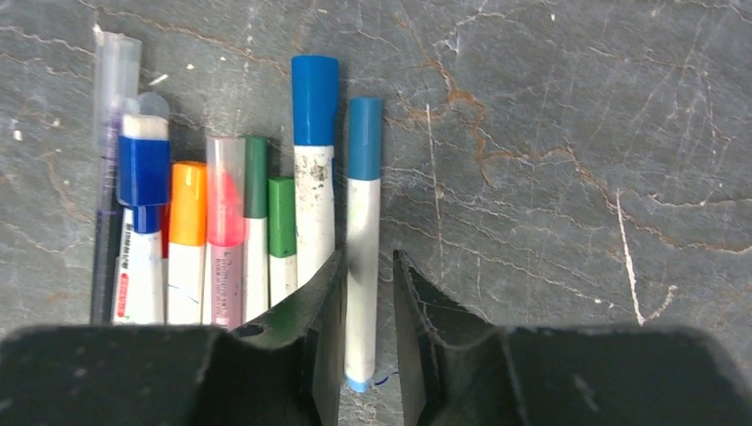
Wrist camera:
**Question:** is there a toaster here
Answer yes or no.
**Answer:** no

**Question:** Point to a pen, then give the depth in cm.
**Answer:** <362, 231>, 14.9 cm

